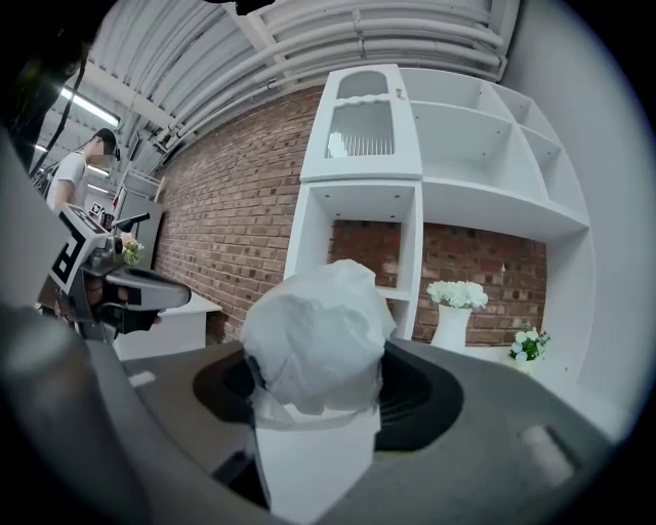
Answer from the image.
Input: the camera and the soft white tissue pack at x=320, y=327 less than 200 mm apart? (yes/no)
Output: yes
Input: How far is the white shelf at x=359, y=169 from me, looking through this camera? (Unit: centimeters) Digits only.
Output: 32.4
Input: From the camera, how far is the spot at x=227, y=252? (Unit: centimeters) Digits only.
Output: 84.7
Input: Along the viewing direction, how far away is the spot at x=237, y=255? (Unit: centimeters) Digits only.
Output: 81.5
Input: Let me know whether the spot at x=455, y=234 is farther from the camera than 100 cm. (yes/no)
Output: no
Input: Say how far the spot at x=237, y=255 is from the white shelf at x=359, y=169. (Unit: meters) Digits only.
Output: 0.789
